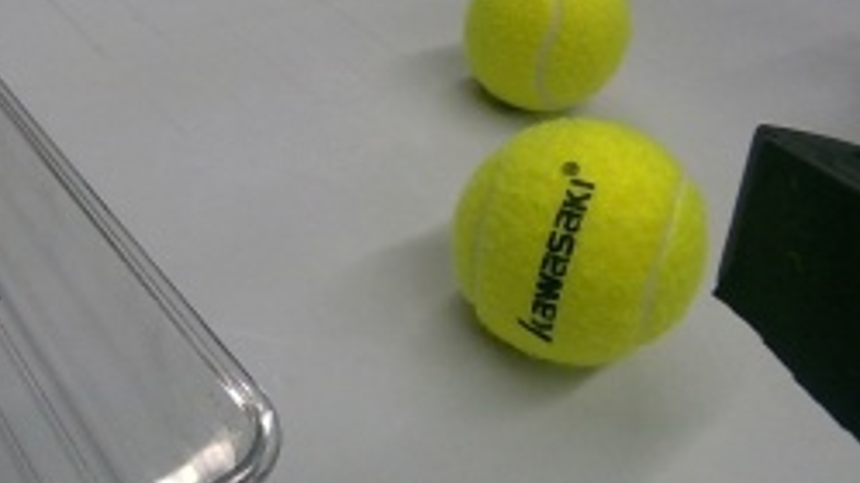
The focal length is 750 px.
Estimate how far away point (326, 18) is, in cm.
36.7
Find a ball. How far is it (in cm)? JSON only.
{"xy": [581, 212], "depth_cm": 17.8}
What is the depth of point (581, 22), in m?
0.286
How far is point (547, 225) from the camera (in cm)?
18.0
